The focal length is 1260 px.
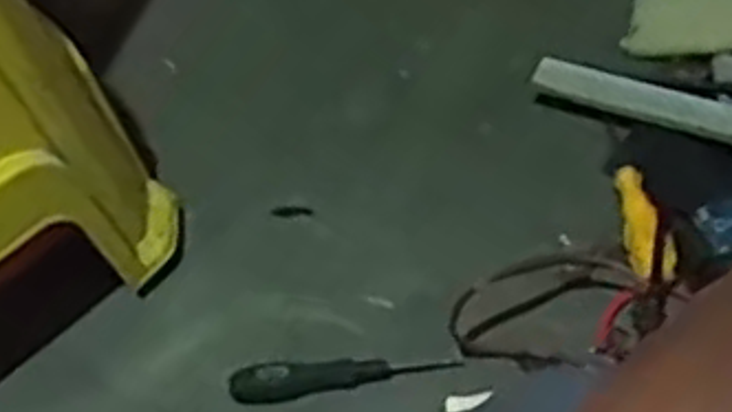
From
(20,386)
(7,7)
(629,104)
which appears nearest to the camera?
(7,7)

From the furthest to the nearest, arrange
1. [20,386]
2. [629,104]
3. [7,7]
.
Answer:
[629,104] → [20,386] → [7,7]

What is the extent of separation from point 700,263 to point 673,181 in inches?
4.22

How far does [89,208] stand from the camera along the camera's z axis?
87.4 centimetres

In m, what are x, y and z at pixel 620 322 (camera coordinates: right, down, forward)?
(0.181, 0.083, 0.887)

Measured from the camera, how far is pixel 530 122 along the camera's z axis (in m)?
1.025

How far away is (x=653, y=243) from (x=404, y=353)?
0.199 m

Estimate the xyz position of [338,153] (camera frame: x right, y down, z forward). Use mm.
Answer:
(-23, -44, 1065)

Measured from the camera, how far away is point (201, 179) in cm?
107.8

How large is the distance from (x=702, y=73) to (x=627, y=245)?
19.8cm

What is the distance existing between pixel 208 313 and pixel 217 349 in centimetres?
3.2

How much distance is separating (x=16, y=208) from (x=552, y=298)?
1.253 feet

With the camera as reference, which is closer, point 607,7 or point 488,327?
point 488,327

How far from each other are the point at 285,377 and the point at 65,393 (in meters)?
0.151

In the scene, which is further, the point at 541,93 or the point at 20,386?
the point at 541,93

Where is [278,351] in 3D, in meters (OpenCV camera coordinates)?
(-0.062, 0.104, 0.907)

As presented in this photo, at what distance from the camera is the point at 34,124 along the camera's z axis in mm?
820

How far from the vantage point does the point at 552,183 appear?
1.028m

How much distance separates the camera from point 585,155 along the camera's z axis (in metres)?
1.013

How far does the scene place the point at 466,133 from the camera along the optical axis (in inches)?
40.99

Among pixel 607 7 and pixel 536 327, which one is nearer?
pixel 536 327

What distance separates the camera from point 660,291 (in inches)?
34.69

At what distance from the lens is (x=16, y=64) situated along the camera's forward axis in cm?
79.9
